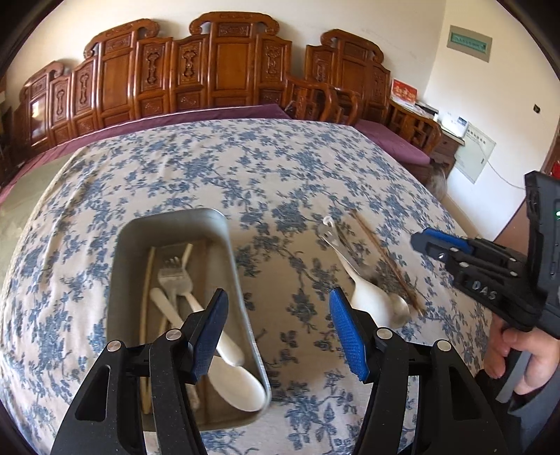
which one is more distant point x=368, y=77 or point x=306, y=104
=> point x=368, y=77
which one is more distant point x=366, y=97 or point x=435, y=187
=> point x=435, y=187
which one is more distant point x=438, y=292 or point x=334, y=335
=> point x=438, y=292
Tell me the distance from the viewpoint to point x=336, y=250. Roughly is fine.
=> 282 mm
